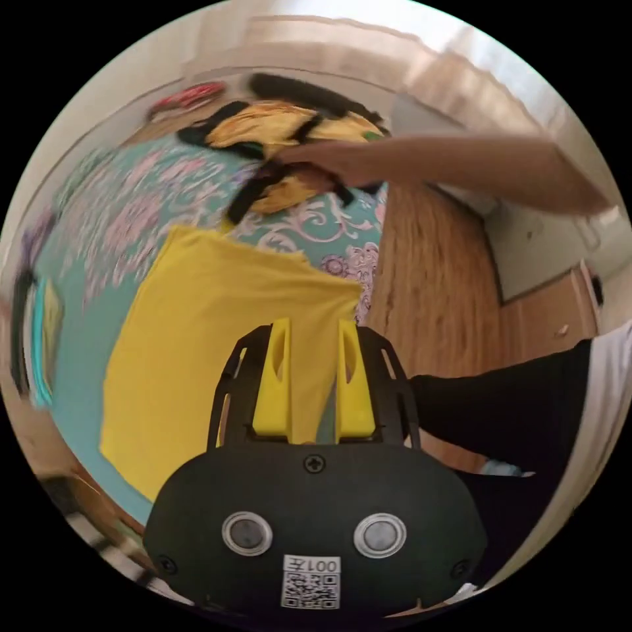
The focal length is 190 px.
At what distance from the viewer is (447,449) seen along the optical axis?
2.583ft

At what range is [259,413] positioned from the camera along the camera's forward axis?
66 millimetres

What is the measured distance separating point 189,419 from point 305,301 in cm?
22.6

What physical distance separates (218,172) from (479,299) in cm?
176.8

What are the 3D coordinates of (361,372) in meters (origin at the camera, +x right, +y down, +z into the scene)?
(0.020, 0.024, 0.083)

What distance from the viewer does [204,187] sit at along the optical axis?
309mm

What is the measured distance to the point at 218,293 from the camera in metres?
0.238

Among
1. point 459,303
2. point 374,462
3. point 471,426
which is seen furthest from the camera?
point 459,303

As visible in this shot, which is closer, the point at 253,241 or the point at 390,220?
the point at 253,241

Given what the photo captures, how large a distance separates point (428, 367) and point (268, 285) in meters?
0.977

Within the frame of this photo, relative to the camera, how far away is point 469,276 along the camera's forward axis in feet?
3.898

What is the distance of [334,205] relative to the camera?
1.077 ft

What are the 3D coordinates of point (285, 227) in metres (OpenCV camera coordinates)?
(-0.059, -0.167, 0.300)

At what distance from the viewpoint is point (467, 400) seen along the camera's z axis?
0.255 metres

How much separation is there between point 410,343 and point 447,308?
42.6 cm

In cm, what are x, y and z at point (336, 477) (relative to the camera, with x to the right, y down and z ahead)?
(0.5, 4.6, 4.3)

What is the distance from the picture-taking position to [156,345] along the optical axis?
20.7cm

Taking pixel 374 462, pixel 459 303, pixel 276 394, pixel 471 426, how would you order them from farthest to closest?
pixel 459 303, pixel 471 426, pixel 276 394, pixel 374 462

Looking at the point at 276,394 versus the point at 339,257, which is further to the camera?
the point at 339,257

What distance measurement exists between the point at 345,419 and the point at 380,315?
35.78 inches

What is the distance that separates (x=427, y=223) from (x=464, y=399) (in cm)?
147.1

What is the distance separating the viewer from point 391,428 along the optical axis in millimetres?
62

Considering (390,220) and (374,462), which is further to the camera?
(390,220)
